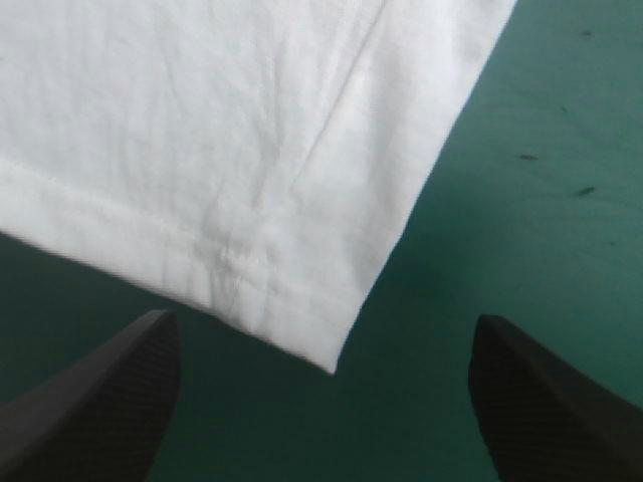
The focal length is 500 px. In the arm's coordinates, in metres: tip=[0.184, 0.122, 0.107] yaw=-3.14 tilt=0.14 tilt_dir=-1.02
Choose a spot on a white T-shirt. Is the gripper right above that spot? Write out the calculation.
White T-shirt: at (231, 155)
Spot straight below the gripper: (331, 300)
Error right in the image ≈ -0.029 m
Error up in the image ≈ 0.043 m
Image right, in the arm's axes = (cos(yaw), sin(yaw)) = (cos(-3.14), sin(-3.14)) = (-1.000, -0.002)
Image up, in the arm's axes = (-sin(yaw), cos(yaw)) = (0.002, -1.000)
Move = error right × image right + error up × image up = -0.029 × (-1.000, -0.002) + 0.043 × (0.002, -1.000) = (0.029, -0.043) m
Goal = tip + move = (0.184, 0.122) + (0.029, -0.043) = (0.213, 0.079) m
Length of the move = √(0.029² + (-0.043)²) = 0.052 m
Lined up (within 0.02 m)? 0.052 ≥ 0.02, so no
